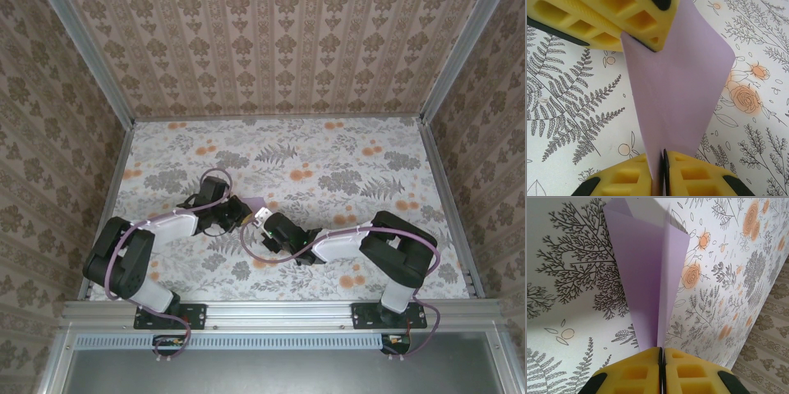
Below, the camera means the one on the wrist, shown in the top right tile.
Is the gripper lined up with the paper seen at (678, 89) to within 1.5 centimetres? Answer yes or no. No
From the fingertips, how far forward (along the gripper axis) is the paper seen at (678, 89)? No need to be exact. About 2 inches
